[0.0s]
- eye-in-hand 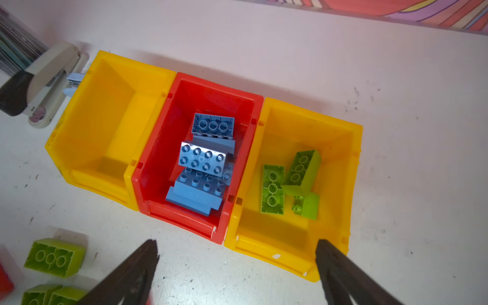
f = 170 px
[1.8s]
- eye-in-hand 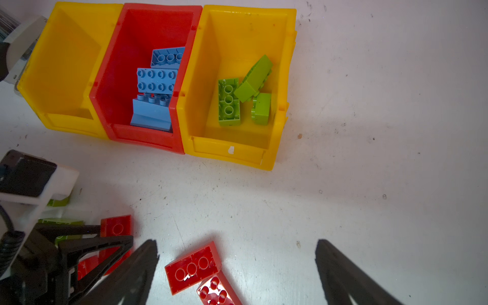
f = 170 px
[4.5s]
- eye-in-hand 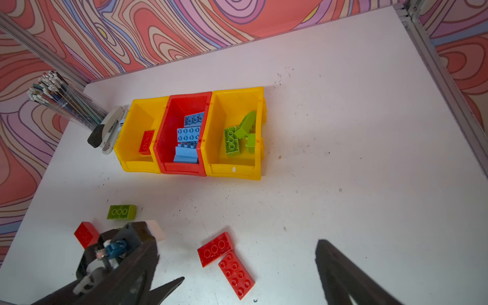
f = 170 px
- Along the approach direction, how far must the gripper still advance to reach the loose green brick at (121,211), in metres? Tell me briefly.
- Roughly 0.251 m.
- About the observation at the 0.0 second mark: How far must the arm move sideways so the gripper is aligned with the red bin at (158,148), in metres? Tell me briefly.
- About 0.094 m to the left.
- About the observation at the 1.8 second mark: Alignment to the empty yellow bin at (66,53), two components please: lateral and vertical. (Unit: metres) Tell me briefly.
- Roughly 0.273 m to the left and 0.097 m up.
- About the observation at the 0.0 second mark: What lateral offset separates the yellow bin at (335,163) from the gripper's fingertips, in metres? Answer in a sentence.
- That's 0.131 m to the right.
